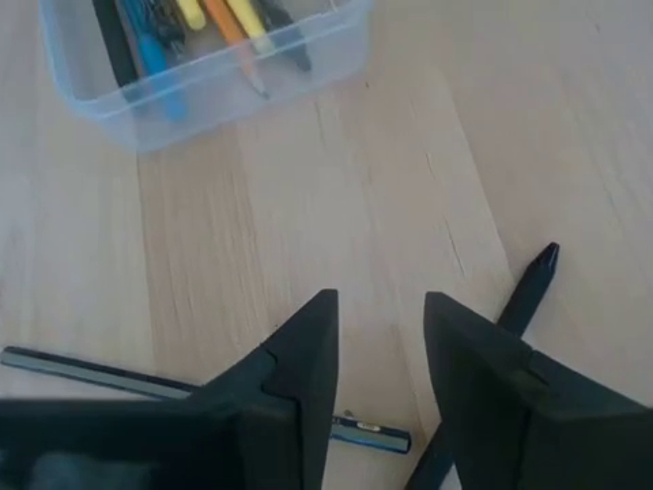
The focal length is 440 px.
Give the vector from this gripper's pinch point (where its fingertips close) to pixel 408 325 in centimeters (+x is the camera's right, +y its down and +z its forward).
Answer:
(1.6, 1.1, 5.4)

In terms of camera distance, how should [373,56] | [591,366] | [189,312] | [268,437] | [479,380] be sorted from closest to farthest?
[268,437]
[479,380]
[591,366]
[189,312]
[373,56]

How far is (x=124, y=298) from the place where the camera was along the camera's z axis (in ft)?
0.583

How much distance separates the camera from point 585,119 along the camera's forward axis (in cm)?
17.8

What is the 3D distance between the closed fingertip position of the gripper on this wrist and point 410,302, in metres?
0.058

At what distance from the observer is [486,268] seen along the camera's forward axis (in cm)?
16.5

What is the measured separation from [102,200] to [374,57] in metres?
0.135

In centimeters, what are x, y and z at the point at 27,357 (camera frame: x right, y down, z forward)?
(-11.5, 4.3, 17.3)

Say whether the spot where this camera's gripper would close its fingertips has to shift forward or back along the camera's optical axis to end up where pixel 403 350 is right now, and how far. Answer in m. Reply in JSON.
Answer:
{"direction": "forward", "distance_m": 0.051}

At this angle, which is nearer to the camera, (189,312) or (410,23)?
(189,312)

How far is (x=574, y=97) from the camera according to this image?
7.16 inches

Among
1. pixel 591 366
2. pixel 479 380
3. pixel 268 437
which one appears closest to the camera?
pixel 268 437

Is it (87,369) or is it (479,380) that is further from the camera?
(87,369)

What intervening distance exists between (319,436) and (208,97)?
0.512 ft

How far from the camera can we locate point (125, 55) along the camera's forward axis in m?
0.206

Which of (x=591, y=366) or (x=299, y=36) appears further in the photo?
(x=299, y=36)

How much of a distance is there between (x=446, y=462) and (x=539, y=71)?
16.2cm

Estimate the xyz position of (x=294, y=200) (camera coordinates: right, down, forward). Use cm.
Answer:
(-1.3, -1.8, 18.2)

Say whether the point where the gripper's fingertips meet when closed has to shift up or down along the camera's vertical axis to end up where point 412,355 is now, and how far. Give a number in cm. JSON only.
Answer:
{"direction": "down", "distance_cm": 2.1}

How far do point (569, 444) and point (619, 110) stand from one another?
6.98 inches

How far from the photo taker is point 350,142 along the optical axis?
0.187 metres

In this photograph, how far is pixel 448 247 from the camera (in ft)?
0.555

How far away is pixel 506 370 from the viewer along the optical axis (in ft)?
0.217

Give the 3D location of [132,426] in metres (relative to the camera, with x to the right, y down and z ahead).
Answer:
(-0.015, 0.014, 0.034)

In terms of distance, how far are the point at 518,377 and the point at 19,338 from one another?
189 millimetres

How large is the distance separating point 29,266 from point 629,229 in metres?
0.240

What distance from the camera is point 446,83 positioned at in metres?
0.191
